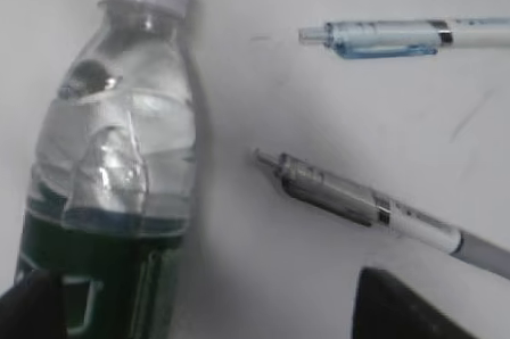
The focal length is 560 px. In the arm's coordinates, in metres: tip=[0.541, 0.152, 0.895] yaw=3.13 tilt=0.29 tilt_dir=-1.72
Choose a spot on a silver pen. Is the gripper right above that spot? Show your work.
Silver pen: pixel (353, 39)
Where the gripper would land: (193, 223)
Gap right in the image ≈ 0.068 m
Gap up in the image ≈ 0.073 m
Image right, in the arm's axes = (cos(yaw), sin(yaw)) = (cos(3.13), sin(3.13)) = (-1.000, 0.012)
Image up, in the arm's axes = (-sin(yaw), cos(yaw)) = (-0.012, -1.000)
Move = gap right × image right + gap up × image up = 0.068 × (-1.000, 0.012) + 0.073 × (-0.012, -1.000) = (-0.069, -0.072) m
Goal = tip + move = (0.541, 0.152) + (-0.069, -0.072) = (0.472, 0.080) m
Length of the move = √((-0.069)² + (-0.072)²) = 0.100 m
Lined up (within 0.02 m)? 0.100 ≥ 0.02, so no
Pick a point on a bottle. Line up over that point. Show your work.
Bottle: pixel (108, 200)
Where the gripper would land: (193, 223)
Gap right in the image ≈ -0.029 m
Gap up in the image ≈ 0.012 m
Image right, in the arm's axes = (cos(yaw), sin(yaw)) = (cos(3.13), sin(3.13)) = (-1.000, 0.012)
Image up, in the arm's axes = (-sin(yaw), cos(yaw)) = (-0.012, -1.000)
Move = gap right × image right + gap up × image up = -0.029 × (-1.000, 0.012) + 0.012 × (-0.012, -1.000) = (0.029, -0.012) m
Goal = tip + move = (0.541, 0.152) + (0.029, -0.012) = (0.570, 0.140) m
Length of the move = √(0.029² + (-0.012)²) = 0.031 m
Lined up to begin with (within 0.02 m)? 0.031 ≥ 0.02, so no
